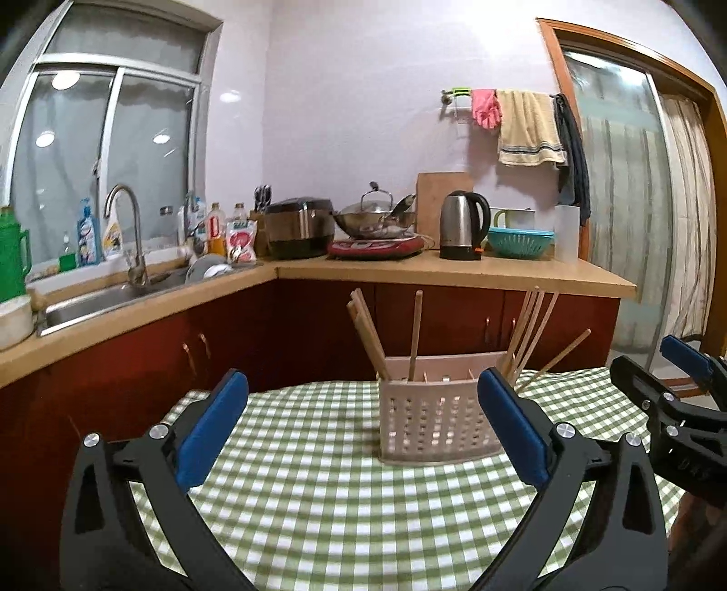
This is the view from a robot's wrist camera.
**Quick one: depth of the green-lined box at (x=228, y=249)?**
Not in this picture.

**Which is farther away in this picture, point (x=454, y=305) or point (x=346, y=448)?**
Point (x=454, y=305).

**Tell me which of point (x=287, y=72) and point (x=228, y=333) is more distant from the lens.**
Point (x=287, y=72).

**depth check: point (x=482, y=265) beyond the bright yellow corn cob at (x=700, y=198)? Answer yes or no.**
Not in view.

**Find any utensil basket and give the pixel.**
(x=436, y=418)

